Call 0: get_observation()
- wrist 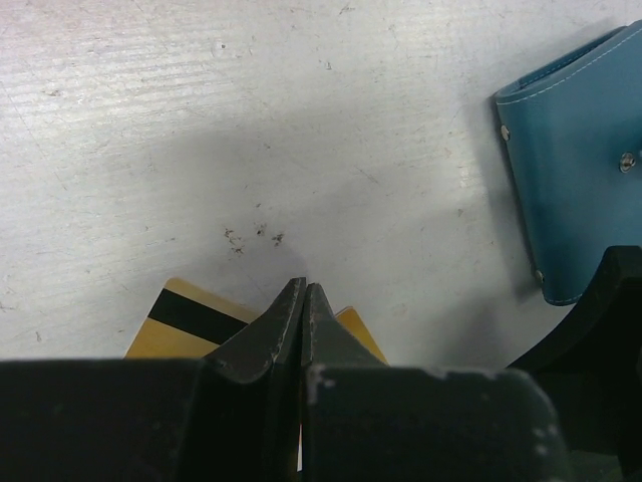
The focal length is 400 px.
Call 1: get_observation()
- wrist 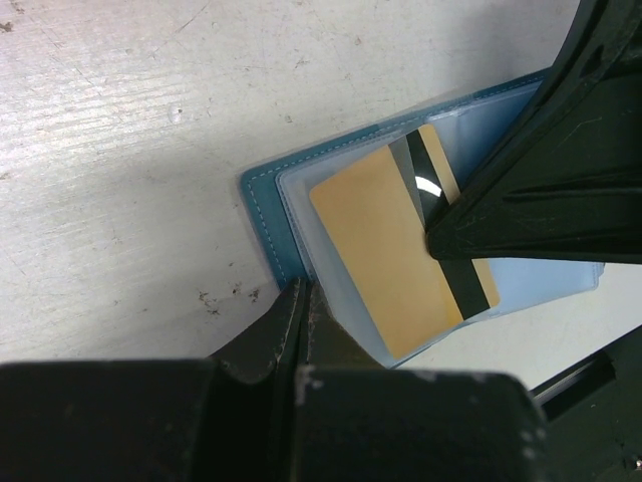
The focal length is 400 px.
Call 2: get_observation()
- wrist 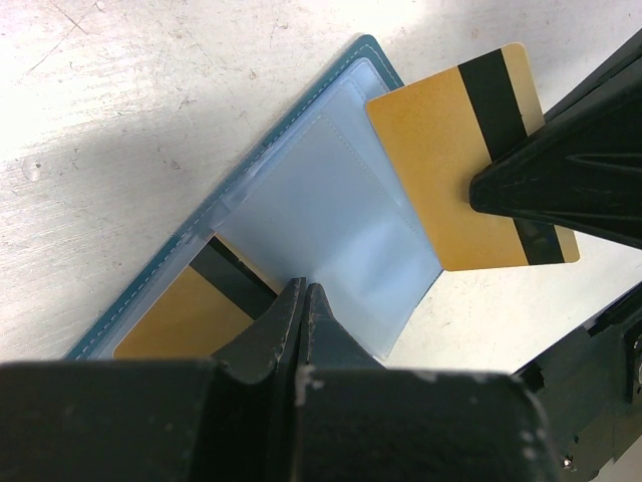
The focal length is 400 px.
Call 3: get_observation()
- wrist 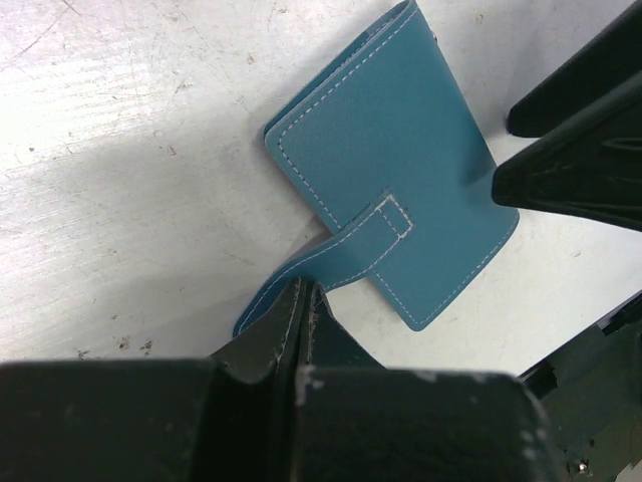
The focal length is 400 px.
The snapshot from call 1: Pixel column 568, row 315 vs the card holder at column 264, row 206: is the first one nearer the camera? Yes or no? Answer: no
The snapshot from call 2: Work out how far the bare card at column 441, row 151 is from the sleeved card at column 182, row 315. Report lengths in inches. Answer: The 3D distance between the bare card at column 441, row 151 and the sleeved card at column 182, row 315 comes to 4.3 in.
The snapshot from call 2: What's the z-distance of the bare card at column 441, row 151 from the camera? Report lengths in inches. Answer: The bare card at column 441, row 151 is at a depth of 5.5 in.
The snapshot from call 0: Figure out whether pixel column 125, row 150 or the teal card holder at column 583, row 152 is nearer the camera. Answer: The teal card holder at column 583, row 152 and pixel column 125, row 150 differ in depth, and the closer of them is pixel column 125, row 150.
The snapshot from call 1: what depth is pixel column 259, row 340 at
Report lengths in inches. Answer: The camera is separated from pixel column 259, row 340 by 3.5 in.
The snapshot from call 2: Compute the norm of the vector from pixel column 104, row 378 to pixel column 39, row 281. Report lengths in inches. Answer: In the real scene, pixel column 104, row 378 and pixel column 39, row 281 are separated by 4.1 in, point to point.
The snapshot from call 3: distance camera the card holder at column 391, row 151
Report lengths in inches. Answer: The distance from the camera to the card holder at column 391, row 151 is 5.4 in.
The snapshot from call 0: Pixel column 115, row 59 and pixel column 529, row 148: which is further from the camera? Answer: Given pixel column 115, row 59 and pixel column 529, row 148, the farther one from the lens is pixel column 529, row 148.
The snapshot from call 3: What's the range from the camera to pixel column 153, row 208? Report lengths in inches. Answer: Pixel column 153, row 208 sits 4.9 in from the camera.
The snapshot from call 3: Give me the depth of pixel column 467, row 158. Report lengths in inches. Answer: Relative to the camera, pixel column 467, row 158 sits at a depth of 6.0 in.
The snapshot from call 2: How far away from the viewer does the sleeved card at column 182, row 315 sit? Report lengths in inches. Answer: Seen from the camera, the sleeved card at column 182, row 315 lies at a depth of 5.4 in.
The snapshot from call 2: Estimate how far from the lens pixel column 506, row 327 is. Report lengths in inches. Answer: The distance from the camera to pixel column 506, row 327 is 8.9 in.
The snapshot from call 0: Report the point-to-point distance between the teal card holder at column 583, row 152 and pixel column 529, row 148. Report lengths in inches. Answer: In the real scene, the teal card holder at column 583, row 152 and pixel column 529, row 148 are separated by 1.0 in, point to point.
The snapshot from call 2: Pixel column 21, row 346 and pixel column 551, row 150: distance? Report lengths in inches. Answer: From pixel column 21, row 346 to pixel column 551, row 150 it is 6.6 in.
